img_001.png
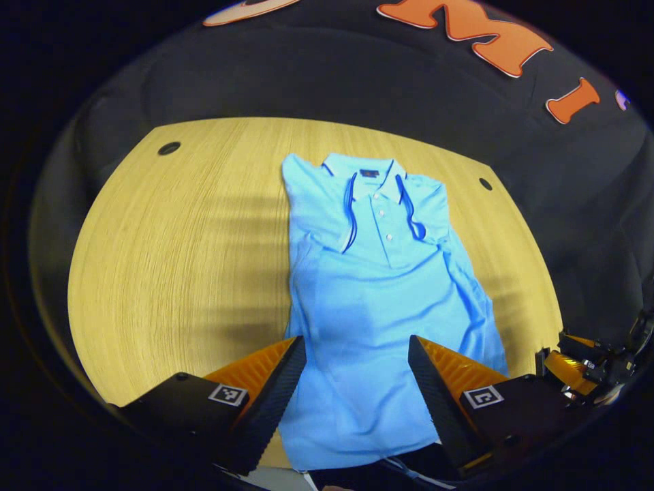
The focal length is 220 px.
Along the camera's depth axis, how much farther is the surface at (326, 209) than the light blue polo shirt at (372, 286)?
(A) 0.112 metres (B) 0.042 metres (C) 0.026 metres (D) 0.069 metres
(B)
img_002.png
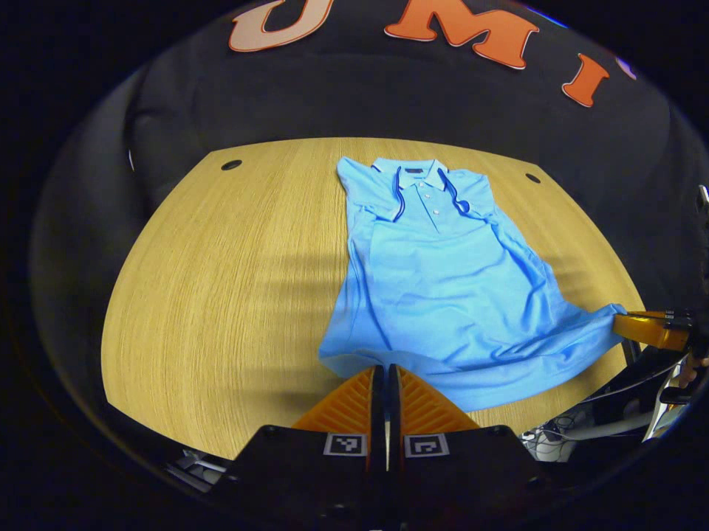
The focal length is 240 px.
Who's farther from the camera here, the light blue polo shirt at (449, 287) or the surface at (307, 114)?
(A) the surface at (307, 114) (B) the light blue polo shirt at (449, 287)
(A)
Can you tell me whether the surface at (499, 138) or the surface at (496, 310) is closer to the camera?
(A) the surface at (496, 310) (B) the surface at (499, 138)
(A)
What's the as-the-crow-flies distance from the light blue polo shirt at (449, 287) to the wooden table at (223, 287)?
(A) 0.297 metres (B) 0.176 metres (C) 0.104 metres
(A)
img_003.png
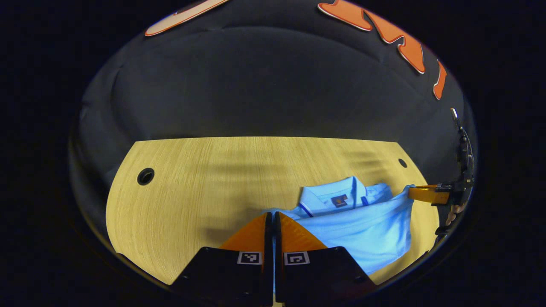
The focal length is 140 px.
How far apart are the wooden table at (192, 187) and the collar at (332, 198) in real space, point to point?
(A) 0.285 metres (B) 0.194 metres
(A)
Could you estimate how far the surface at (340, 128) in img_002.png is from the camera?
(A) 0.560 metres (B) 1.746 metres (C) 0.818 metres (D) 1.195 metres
(A)
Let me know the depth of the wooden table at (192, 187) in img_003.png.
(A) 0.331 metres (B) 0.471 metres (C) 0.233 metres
(C)
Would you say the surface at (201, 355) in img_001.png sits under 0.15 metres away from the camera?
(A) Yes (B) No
(B)
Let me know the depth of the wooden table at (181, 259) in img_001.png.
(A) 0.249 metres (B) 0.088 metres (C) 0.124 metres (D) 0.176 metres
(A)
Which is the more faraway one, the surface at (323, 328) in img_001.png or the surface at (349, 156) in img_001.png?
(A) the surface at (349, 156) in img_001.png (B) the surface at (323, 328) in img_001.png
(A)
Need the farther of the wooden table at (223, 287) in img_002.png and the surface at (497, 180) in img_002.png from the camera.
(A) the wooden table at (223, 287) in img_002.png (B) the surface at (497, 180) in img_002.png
(B)
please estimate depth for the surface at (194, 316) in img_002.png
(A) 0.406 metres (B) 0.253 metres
(B)
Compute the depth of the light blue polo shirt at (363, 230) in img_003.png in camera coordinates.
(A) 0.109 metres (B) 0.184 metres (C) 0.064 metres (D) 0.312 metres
(B)
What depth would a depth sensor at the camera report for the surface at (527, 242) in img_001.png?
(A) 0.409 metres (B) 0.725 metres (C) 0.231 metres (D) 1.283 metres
(A)
